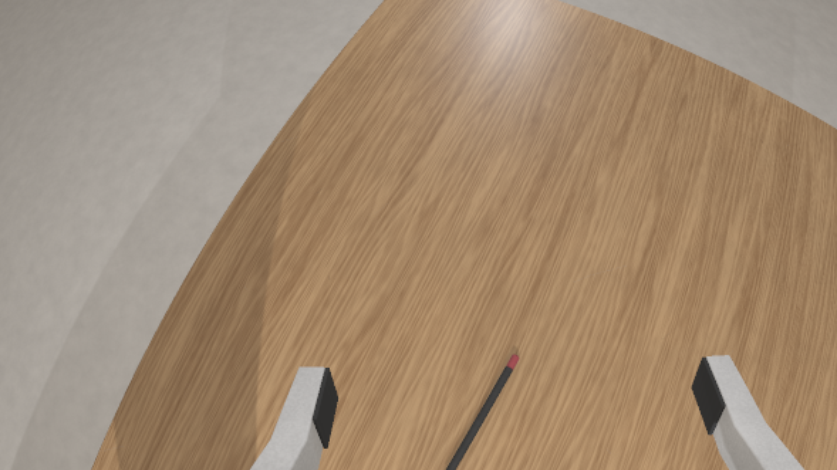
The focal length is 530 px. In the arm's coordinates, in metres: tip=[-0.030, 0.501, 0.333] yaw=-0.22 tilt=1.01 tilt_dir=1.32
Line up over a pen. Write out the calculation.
Pen: pixel (481, 418)
Spot straight below the gripper: (475, 445)
Error right in the picture ~ 0.003 m
Error up in the picture ~ 0.021 m
Picture right, in the arm's axes = (cos(yaw), sin(yaw)) = (cos(-0.22), sin(-0.22)) = (0.976, -0.218)
Picture up, in the arm's axes = (-sin(yaw), cos(yaw)) = (0.218, 0.976)
Move = error right * picture right + error up * picture up = 0.003 * (0.976, -0.218) + 0.021 * (0.218, 0.976) = (0.008, 0.020) m
Target = tip + move = (-0.030, 0.501) + (0.008, 0.020) = (-0.022, 0.521) m
Distance to move = sqrt(0.008**2 + 0.020**2) = 0.022 m
Lined up before moving (within 0.02 m)? 0.022 >= 0.02, so no
